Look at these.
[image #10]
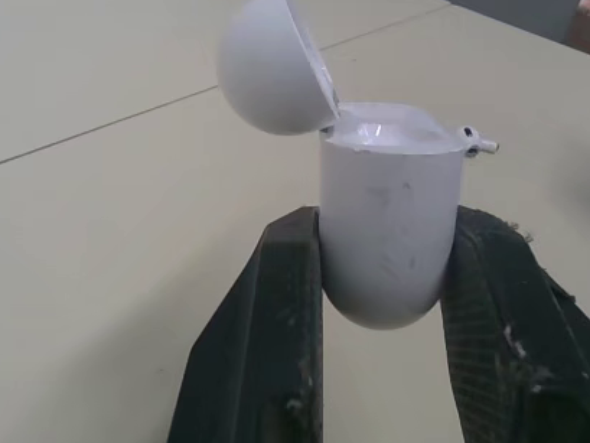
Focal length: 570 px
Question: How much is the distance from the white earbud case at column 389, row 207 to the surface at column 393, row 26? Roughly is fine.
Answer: roughly 19 inches

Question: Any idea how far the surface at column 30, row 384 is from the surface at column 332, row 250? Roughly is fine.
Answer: roughly 4 inches

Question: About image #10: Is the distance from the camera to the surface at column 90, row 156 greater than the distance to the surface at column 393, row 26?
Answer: no

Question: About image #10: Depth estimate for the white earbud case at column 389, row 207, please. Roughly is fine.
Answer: roughly 3 inches

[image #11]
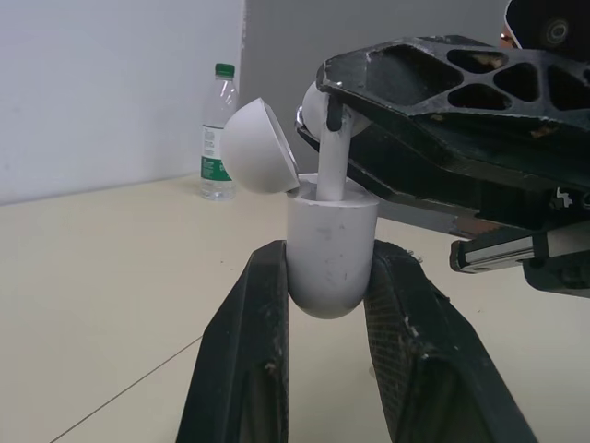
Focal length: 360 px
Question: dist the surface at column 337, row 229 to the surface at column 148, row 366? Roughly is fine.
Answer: roughly 9 inches

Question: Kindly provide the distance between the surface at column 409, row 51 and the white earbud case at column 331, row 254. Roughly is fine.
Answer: roughly 2 inches

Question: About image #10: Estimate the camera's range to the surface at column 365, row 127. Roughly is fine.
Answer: roughly 3 inches

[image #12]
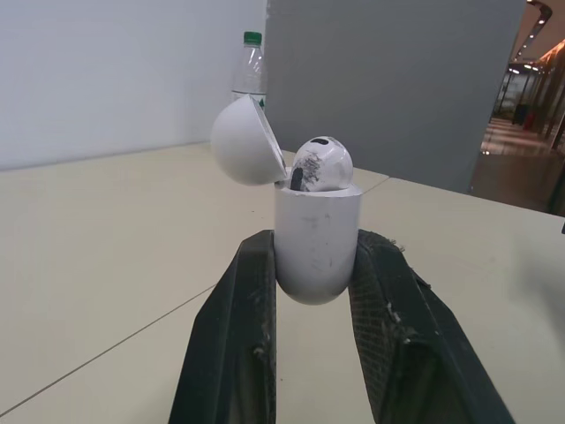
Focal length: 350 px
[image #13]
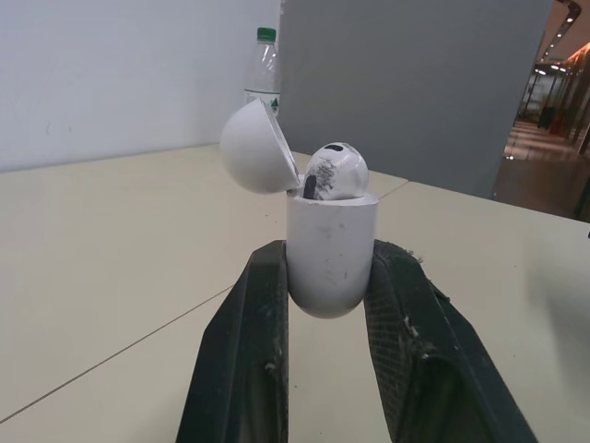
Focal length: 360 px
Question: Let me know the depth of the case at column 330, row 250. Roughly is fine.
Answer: roughly 3 inches

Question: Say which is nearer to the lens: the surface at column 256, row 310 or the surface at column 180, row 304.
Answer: the surface at column 256, row 310

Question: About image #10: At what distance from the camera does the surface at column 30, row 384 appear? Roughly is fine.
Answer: roughly 6 inches

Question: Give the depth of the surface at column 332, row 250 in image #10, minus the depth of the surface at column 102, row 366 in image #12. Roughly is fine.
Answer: -5 inches

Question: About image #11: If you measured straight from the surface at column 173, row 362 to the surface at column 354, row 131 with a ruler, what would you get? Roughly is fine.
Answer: roughly 9 inches

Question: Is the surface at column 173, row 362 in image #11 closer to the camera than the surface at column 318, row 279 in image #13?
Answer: no

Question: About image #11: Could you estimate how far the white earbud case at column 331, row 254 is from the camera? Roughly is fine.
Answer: roughly 3 inches

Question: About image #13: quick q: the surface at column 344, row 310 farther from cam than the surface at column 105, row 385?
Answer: no

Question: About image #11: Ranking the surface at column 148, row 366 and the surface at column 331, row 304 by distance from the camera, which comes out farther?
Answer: the surface at column 148, row 366

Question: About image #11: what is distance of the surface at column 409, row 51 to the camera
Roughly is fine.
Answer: roughly 3 inches

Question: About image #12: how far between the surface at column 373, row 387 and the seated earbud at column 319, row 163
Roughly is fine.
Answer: roughly 2 inches

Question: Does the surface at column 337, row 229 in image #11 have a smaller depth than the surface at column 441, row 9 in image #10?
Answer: yes

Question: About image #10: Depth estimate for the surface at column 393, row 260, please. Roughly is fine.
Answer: roughly 3 inches

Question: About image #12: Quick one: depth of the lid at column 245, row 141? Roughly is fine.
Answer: roughly 3 inches

